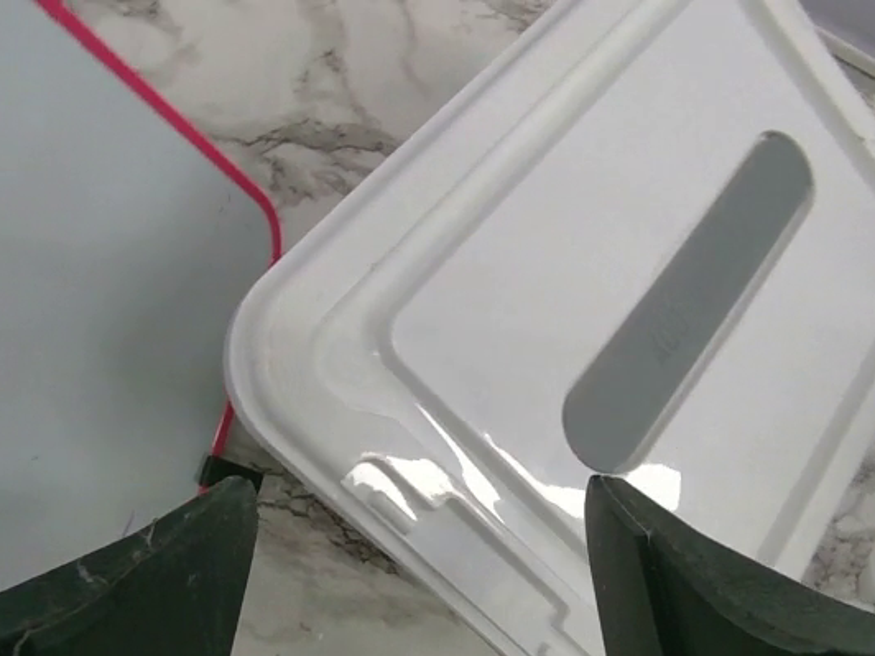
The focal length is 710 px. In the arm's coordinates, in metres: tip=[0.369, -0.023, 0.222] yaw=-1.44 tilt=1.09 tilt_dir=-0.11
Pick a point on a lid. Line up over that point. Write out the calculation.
Lid: pixel (619, 288)
Spot straight below the gripper: (346, 500)
Error right in the picture ≈ 0.090 m
Error up in the picture ≈ 0.072 m
Picture right, in the arm's axes = (cos(yaw), sin(yaw)) = (cos(-1.44), sin(-1.44)) = (0.130, -0.991)
Picture up, in the arm's axes = (-sin(yaw), cos(yaw)) = (0.991, 0.130)
Move = error right · picture right + error up · picture up = 0.090 · (0.130, -0.991) + 0.072 · (0.991, 0.130) = (0.083, -0.080) m
New position = tip + move = (0.369, -0.023) + (0.083, -0.080) = (0.452, -0.103) m
Length of the move = √(0.083² + (-0.080)²) = 0.115 m
Lined up already (within 0.02 m)? 0.115 ≥ 0.02, so no
